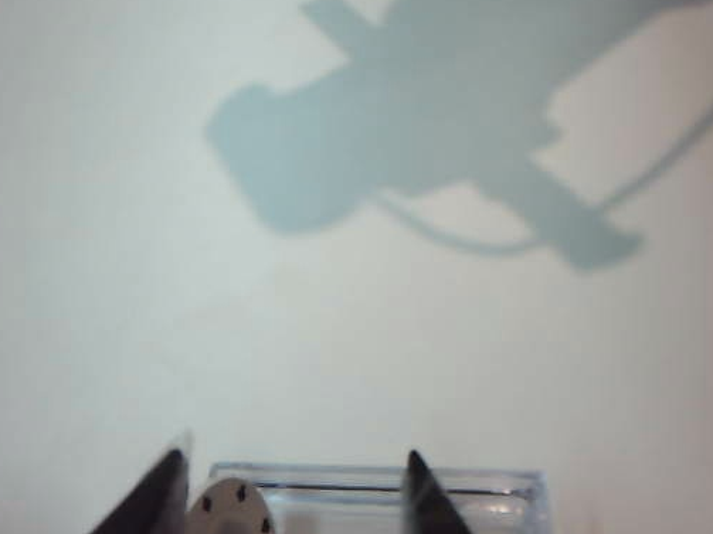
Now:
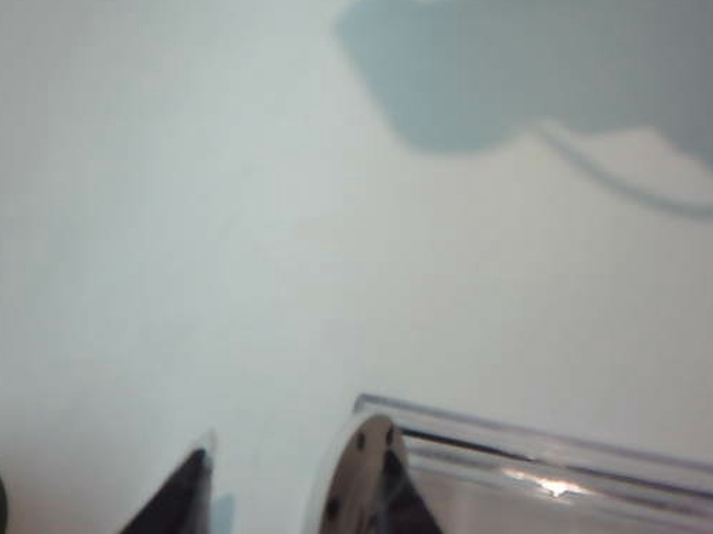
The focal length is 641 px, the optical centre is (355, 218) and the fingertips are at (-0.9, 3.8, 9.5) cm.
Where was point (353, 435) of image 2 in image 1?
[199, 498]
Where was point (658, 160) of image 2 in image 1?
[475, 210]
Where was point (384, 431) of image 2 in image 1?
[233, 492]
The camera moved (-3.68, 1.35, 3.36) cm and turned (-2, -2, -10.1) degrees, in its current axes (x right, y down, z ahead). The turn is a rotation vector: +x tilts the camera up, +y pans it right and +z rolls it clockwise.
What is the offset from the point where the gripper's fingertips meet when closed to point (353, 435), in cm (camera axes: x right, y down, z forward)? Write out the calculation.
Same point in image 1: (199, 498)
Lens distortion: small
With the camera's turn undone = (199, 498) rotated by (2, 2, 10.1) degrees = (181, 441)
Parallax in x = 181 - 353 = -172 px
Pixels from centre = 181 - 355 = -174 px
Depth = (focal length * move right - pixels from centre * move ahead) / parallax = (641 * (-3.68) - (-174) * 3.36) / (-172) = (-2358.88 - (-584.64)) / (-172) = -1774.24 / (-172) = 10.3 cm
Right of the camera = (x - centre x) * depth / focal length = (353 - 355) * 10.3 / 641 = 0.0 cm
Down from the camera = (y - centre y) * depth / focal length = (435 - 218) * 10.3 / 641 = 3.5 cm
Offset = (right, down, depth) - fingertips = (0.0, 3.5, 10.3) - (-0.9, 3.8, 9.5) = (0.9, -0.3, 0.8) cm
Between the fingers? maybe
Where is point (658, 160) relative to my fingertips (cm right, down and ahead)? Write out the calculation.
Same point in image 1: (475, 210)
Lens distortion: small
With the camera's turn undone = (475, 210) rotated by (2, 2, 10.1) degrees = (500, 211)
Parallax in x = 500 - 658 = -158 px
Pixels from centre = 500 - 355 = 145 px
Depth = (focal length * move right - pixels from centre * move ahead) / parallax = (641 * (-3.68) - 145 * 3.36) / (-158) = (-2358.88 - 487.2) / (-158) = -2846.08 / (-158) = 18.0 cm
Right of the camera = (x - centre x) * depth / focal length = (658 - 355) * 18.0 / 641 = 8.5 cm
Down from the camera = (y - centre y) * depth / focal length = (160 - 218) * 18.0 / 641 = -1.6 cm
Offset = (right, down, depth) - fingertips = (8.5, -1.6, 18.0) - (-0.9, 3.8, 9.5) = (9.4, -5.4, 8.5) cm
Between the fingers? no
